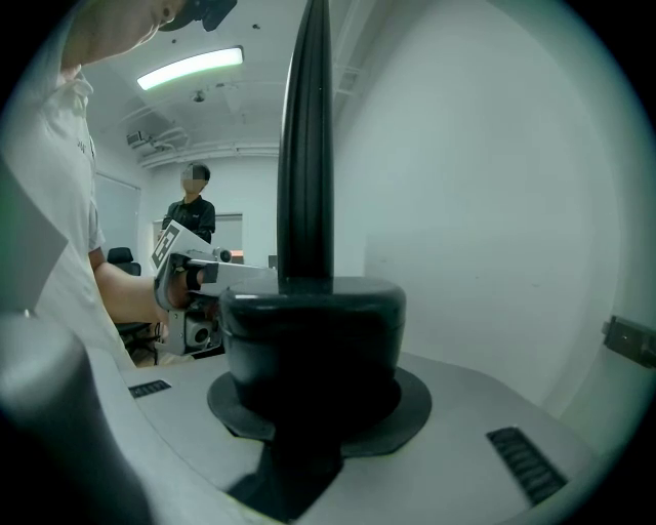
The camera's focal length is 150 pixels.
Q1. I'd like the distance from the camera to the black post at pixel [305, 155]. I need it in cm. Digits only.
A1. 6.6

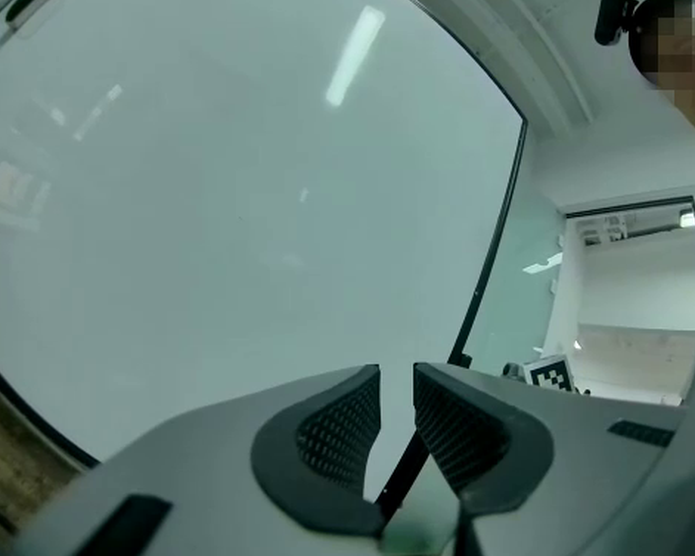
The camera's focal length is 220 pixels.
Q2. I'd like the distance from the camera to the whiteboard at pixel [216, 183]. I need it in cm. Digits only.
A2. 20.3

